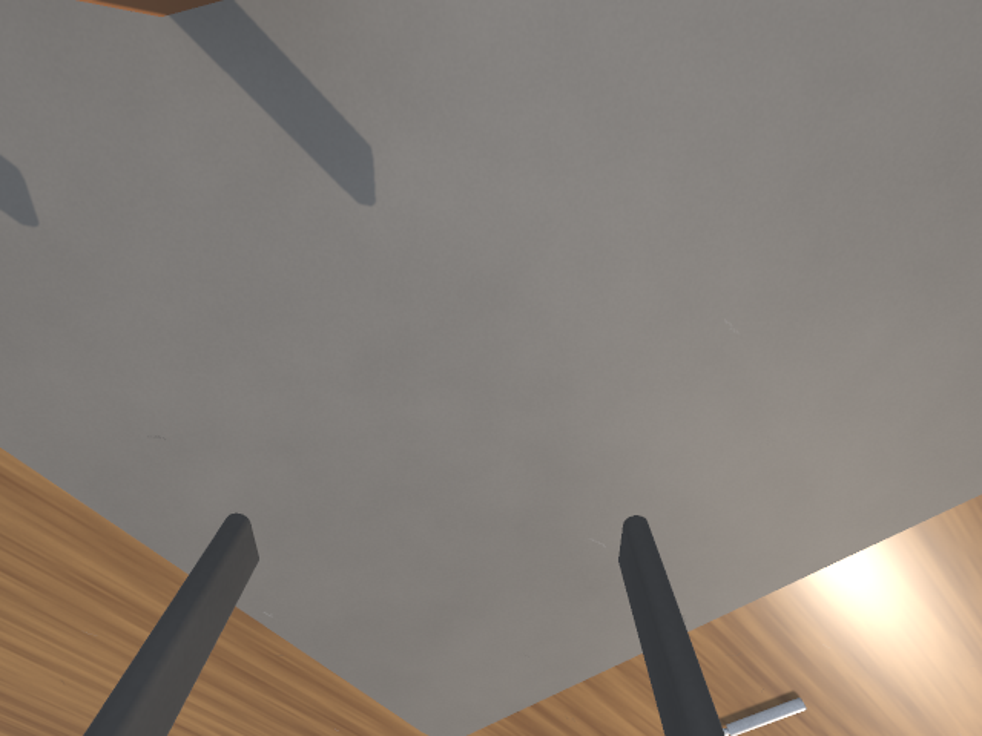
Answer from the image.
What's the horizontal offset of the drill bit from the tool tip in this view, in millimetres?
105 mm right
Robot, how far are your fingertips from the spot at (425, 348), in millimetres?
About 45 mm
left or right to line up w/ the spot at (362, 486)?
Left
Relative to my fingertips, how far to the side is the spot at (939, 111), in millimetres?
94 mm right
